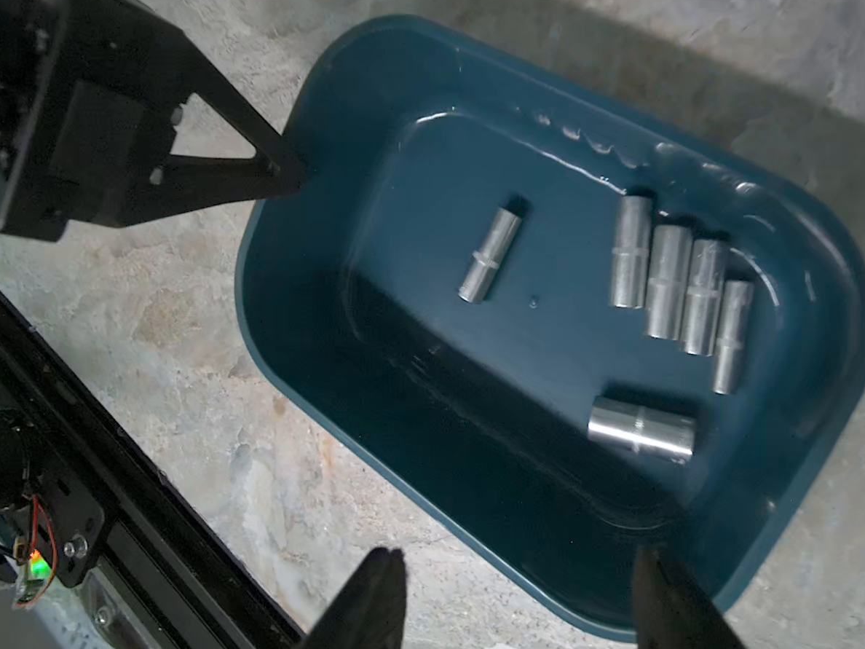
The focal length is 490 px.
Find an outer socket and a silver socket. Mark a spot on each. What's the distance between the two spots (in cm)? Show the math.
Outer socket: pixel (670, 252), depth ≈ 22.0 cm
Silver socket: pixel (627, 425), depth ≈ 22.8 cm
Gap in the image plane ≈ 7.6 cm
Depth gap = 22.8 - 22.0 = 0.8 cm
Distance = √(gap in the image plane² + depth gap²) = √(7.6² + 0.8²) = 7.6 cm
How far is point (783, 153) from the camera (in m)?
0.21
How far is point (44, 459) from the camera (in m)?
0.35
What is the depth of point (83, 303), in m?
0.35
